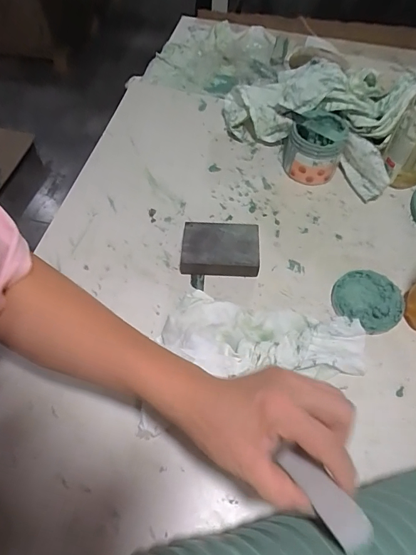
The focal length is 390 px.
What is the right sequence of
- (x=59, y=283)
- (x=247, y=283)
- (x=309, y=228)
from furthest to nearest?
1. (x=309, y=228)
2. (x=247, y=283)
3. (x=59, y=283)

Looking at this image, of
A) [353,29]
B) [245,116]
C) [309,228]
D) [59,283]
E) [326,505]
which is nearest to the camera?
[326,505]

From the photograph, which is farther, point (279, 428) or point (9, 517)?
point (9, 517)

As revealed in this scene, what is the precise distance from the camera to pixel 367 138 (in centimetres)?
56.5

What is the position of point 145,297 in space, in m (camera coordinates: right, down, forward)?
(-0.079, 0.025, 0.494)

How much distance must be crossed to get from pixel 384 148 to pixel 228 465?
1.709ft

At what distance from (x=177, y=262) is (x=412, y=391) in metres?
0.32

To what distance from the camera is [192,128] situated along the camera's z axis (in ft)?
2.19

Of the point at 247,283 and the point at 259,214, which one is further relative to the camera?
the point at 259,214

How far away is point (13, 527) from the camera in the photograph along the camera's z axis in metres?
0.36

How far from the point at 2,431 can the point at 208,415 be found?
24.7 cm

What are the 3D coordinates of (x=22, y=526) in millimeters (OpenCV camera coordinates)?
(-169, 227, 359)

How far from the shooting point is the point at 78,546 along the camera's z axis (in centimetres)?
35.5

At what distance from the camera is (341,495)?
26.6 cm

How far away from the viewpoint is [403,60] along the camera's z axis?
2.610 ft

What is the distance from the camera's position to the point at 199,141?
65.0 centimetres

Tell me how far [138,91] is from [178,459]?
0.63 meters

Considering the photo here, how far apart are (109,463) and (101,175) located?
0.41 metres

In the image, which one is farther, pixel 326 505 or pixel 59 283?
pixel 59 283

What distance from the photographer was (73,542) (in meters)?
0.36

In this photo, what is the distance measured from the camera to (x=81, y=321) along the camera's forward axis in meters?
0.33

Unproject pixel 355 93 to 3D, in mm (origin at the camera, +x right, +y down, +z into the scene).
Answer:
(208, -260, 555)

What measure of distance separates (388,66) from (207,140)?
1.427 feet
